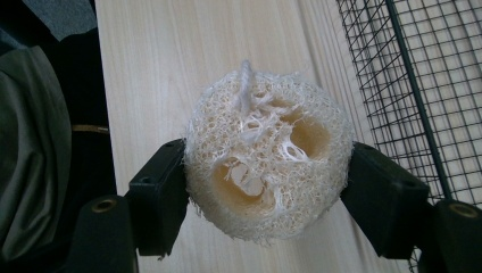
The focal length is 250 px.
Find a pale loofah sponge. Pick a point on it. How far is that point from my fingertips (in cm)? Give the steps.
Where the fingertips would meet: at (260, 150), depth ~ 11.2 cm
Pale loofah sponge: at (269, 135), depth ~ 7.4 cm
Forward = object depth - fingertip depth = 7.4 - 11.2 = -3.8 cm
Right of the fingertips ~ 0.0 cm
Down from the fingertips ~ -0.7 cm
Total distance = sqrt(forward**2 + right**2 + down**2) = sqrt((-3.8)**2 + 0.0**2 + (-0.7)**2) = 3.9 cm
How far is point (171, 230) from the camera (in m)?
0.075
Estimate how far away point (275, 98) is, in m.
0.077
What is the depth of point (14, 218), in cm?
28.6
